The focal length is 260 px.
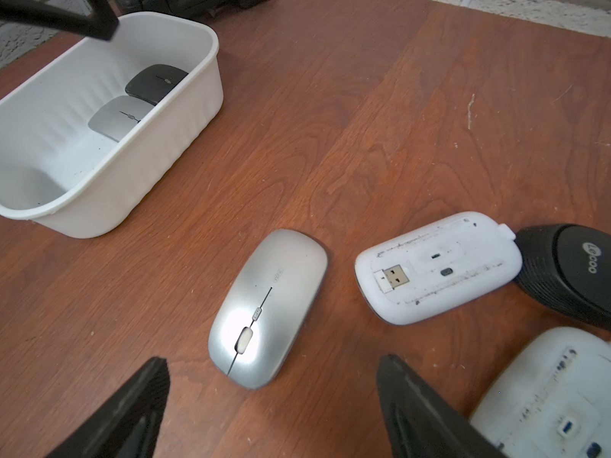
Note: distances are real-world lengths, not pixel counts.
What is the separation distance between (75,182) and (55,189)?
0.019m

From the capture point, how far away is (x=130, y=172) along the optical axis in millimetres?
205

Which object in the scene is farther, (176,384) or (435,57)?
(435,57)

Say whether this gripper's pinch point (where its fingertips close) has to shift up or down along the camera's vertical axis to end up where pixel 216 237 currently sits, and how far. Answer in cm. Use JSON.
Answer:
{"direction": "up", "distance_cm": 4.2}

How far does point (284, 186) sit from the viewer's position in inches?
9.58

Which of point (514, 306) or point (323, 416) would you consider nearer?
point (323, 416)

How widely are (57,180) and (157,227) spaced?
0.445 feet

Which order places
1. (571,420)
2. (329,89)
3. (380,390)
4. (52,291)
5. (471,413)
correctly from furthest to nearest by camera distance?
(329,89), (52,291), (471,413), (571,420), (380,390)

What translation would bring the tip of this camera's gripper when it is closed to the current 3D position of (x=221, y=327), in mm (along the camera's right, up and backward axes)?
(-48, -14, -77)

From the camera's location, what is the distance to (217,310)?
19.5 centimetres

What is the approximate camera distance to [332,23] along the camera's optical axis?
35.7 centimetres

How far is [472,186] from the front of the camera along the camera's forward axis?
0.246 metres

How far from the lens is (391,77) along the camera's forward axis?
308 mm

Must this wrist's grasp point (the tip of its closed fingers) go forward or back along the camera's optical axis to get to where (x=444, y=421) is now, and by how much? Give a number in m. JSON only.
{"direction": "back", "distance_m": 0.020}

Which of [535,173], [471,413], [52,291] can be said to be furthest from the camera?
[535,173]

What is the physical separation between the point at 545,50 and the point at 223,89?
374 mm

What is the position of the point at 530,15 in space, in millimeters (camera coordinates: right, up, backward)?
(287, 256, -366)

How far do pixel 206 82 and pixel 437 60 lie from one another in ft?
0.880

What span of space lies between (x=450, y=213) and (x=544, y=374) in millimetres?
113

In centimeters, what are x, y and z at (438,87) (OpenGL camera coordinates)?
(14.3, 14.6, -30.1)

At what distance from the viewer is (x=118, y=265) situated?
0.681 ft

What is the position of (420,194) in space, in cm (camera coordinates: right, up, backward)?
(9.9, 2.9, -24.1)

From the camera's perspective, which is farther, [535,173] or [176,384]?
[535,173]

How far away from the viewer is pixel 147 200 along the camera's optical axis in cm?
23.6

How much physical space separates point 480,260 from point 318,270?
0.108 meters

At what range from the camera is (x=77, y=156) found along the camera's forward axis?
253 mm

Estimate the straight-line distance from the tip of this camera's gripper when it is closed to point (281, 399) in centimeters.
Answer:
9.7
